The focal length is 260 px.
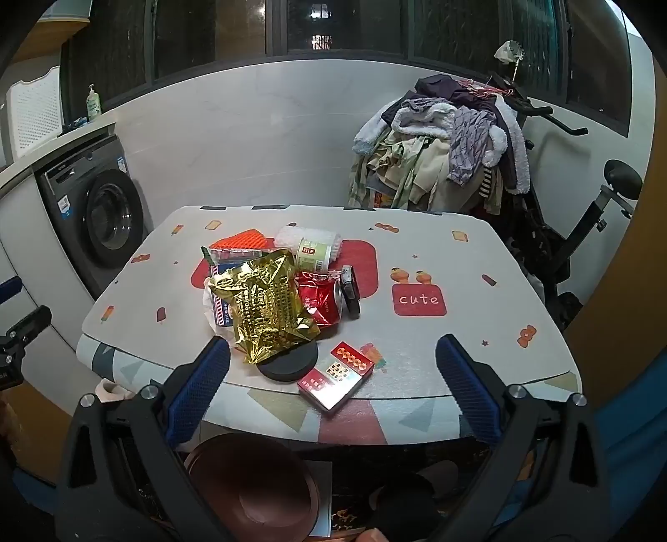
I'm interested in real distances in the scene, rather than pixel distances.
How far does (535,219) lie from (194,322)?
1.216 meters

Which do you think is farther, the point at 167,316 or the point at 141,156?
the point at 141,156

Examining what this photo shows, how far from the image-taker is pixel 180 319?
395 mm

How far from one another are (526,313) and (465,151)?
1.980 ft

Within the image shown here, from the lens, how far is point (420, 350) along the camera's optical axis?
1.147 feet

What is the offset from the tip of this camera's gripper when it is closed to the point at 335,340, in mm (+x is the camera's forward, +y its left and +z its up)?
(242, -2, -72)

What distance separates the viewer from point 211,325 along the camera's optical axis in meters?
0.345

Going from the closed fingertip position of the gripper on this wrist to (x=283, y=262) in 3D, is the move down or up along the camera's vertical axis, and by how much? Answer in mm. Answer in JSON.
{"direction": "up", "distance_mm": 42}

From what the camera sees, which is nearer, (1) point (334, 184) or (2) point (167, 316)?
(2) point (167, 316)

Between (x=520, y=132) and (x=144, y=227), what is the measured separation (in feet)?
6.384

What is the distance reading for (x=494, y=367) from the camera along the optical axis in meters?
0.311

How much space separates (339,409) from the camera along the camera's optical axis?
28.9 cm

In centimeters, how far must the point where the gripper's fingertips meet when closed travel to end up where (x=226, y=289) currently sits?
22.0

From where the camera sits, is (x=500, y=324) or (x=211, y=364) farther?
(x=500, y=324)

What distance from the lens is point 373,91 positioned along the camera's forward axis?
3.449ft

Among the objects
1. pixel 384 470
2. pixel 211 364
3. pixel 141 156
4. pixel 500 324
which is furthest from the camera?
pixel 141 156

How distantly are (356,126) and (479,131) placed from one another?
65.7 cm

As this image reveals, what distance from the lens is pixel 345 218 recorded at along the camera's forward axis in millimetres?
654

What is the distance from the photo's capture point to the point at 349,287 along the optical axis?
1.244 feet

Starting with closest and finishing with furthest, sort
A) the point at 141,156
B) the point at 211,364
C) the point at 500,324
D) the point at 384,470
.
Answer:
1. the point at 211,364
2. the point at 500,324
3. the point at 384,470
4. the point at 141,156

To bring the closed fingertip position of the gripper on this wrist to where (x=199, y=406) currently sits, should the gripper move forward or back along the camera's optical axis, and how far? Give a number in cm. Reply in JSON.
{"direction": "back", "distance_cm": 5.1}

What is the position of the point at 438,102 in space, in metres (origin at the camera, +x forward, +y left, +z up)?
(0.780, -0.404, 0.635)

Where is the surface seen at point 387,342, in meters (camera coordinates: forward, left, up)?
(0.364, -0.080, -0.112)

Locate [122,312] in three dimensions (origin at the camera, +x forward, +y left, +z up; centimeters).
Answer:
(39.3, 43.9, -9.4)

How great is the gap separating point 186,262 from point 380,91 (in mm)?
1170

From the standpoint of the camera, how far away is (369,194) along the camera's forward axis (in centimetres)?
119.3

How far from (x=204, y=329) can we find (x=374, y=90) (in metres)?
1.260
